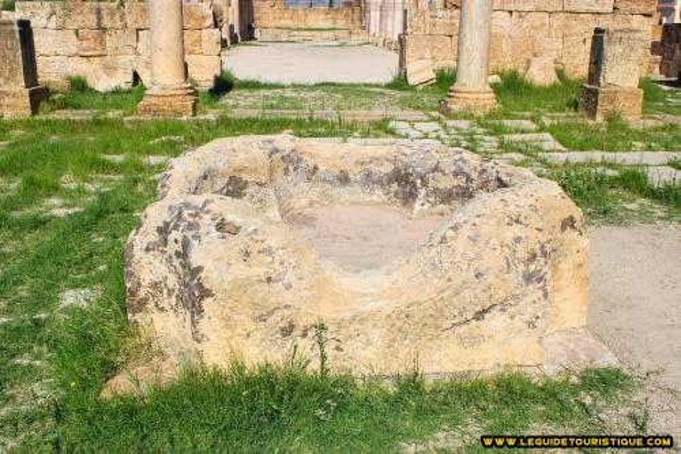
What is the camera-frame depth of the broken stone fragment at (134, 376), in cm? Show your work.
Edge pixels: (99, 394), (178, 367)
Real span across the line of sight ≈ 32.8 cm
Span in the image = √((178 - 99)² + (394 - 367)²) = 83 px
Focal length ≈ 670 px
Depth = focal length × real span / span in the image = 670 × 32.8 / 83 = 264.8 cm
